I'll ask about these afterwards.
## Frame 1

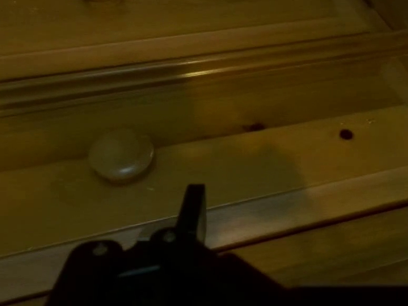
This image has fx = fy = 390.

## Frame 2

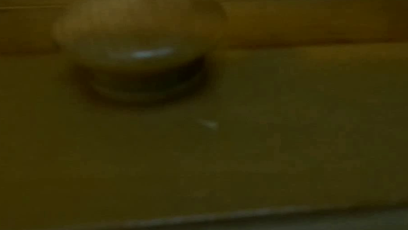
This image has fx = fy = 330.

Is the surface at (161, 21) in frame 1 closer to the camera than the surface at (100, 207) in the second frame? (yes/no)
No.
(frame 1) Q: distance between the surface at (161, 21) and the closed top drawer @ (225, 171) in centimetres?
18.7 cm.
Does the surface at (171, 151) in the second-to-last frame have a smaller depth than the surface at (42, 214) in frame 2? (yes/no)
No.
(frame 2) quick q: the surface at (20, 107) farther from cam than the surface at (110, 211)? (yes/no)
Yes.
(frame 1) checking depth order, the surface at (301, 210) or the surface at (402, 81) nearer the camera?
The surface at (301, 210).
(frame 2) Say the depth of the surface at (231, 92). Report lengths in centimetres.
8.7 cm.
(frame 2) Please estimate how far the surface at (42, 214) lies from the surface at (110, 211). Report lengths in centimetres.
1.2 cm.
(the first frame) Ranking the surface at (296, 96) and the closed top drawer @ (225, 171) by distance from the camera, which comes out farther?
The surface at (296, 96).
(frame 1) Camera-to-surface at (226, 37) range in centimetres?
37.7 cm.
